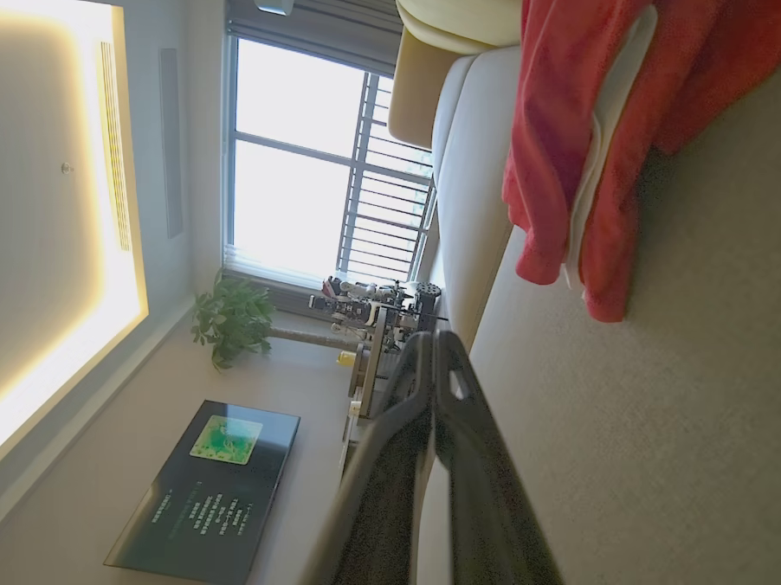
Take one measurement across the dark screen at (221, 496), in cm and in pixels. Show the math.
Physical size ≈ 75.9 cm
Opposite edges: (157, 475), (268, 512)
Size in pixels = √((268 − 157)² + (512 − 475)²) = 117 px
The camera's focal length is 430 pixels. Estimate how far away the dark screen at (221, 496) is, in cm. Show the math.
Distance from the camera = focal length × physical size ÷ size in pixels = 430 × 75.9 ÷ 117 = 278.9 cm
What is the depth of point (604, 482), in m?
0.213
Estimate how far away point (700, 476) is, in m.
0.163
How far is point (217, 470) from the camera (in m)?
2.808
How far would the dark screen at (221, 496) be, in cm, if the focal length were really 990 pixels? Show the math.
Distance from the camera = focal length × physical size ÷ size in pixels = 990 × 75.9 ÷ 117 = 642.2 cm
